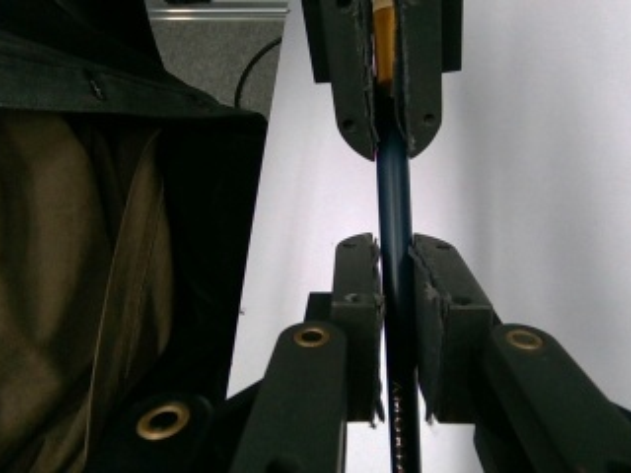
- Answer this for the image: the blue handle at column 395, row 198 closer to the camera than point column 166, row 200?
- yes
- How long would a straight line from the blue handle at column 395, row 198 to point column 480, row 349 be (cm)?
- Estimated: 4 centimetres.
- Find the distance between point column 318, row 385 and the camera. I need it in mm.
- Looks like 60 millimetres.
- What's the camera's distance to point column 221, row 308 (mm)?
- Its depth is about 343 millimetres.
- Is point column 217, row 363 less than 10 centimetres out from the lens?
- no
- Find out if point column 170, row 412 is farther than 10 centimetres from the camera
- no
